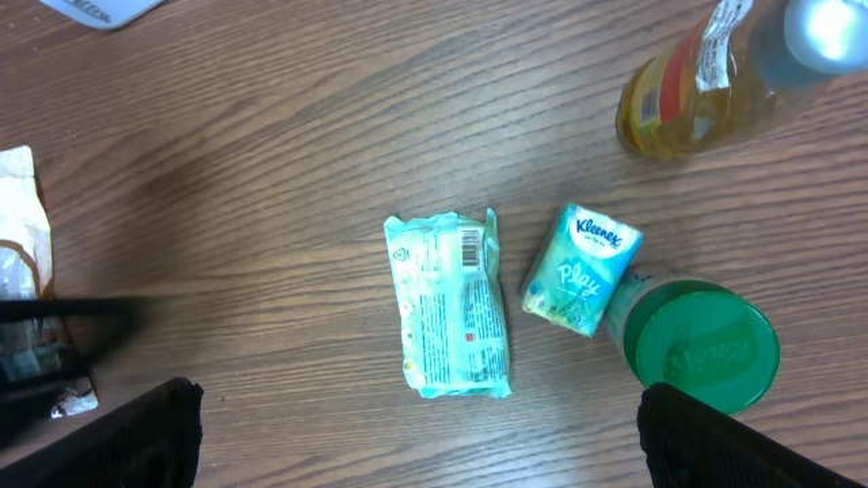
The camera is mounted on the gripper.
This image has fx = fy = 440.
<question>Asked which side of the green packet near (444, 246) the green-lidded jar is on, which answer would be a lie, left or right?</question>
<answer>Left</answer>
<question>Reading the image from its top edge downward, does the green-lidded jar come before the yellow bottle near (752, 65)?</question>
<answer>No</answer>
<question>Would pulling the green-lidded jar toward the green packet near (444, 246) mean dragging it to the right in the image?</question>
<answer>No</answer>
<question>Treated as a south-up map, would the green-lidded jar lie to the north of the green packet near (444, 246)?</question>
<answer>Yes</answer>
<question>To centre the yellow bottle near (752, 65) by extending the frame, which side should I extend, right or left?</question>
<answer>Right</answer>
